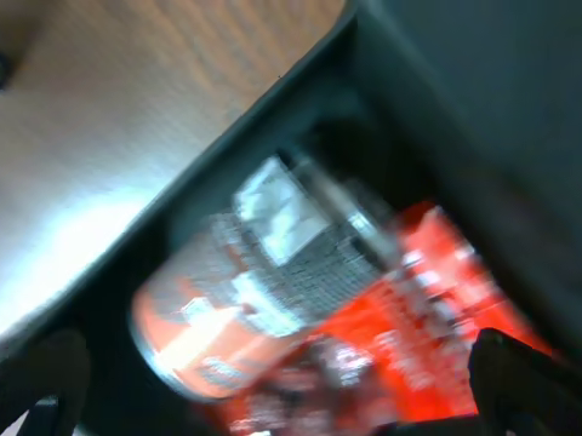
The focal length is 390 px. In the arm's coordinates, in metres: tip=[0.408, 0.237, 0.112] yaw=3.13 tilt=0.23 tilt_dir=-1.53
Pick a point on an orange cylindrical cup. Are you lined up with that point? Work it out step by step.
Orange cylindrical cup: pixel (244, 291)
Going straight down, the gripper lands at: (278, 280)
Gap right in the image: about -0.013 m
Gap up in the image: about -0.004 m
Image right, in the arm's axes = (cos(yaw), sin(yaw)) = (cos(3.13), sin(3.13)) = (-1.000, 0.012)
Image up, in the arm's axes = (-sin(yaw), cos(yaw)) = (-0.012, -1.000)
Move = gap right * image right + gap up * image up = -0.013 * (-1.000, 0.012) + (-0.004) * (-0.012, -1.000) = (0.013, 0.004) m
New position = tip + move = (0.408, 0.237) + (0.013, 0.004) = (0.421, 0.241) m
Length of the move = sqrt(0.013^2 + 0.004^2) = 0.014 m
Lined up (within 0.02 m)? 0.014 < 0.02, so yes
